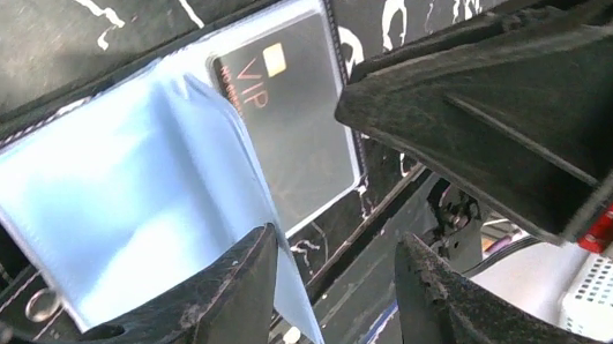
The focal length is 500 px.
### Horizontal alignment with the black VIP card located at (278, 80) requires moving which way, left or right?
left

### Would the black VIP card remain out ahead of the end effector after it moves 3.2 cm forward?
yes

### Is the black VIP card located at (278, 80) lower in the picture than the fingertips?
no

